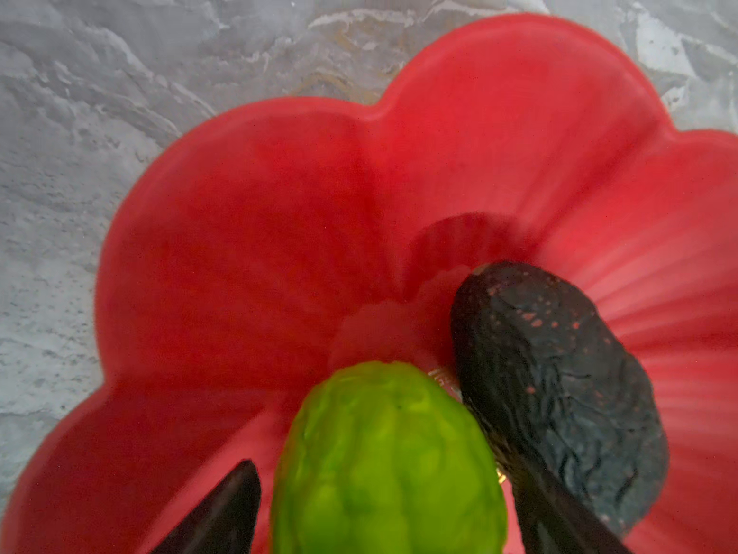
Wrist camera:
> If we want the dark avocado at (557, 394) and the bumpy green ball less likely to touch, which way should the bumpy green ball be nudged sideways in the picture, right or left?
left
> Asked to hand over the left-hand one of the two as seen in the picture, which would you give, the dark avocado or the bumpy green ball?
the bumpy green ball
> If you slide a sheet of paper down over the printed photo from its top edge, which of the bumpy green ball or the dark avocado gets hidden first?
the dark avocado
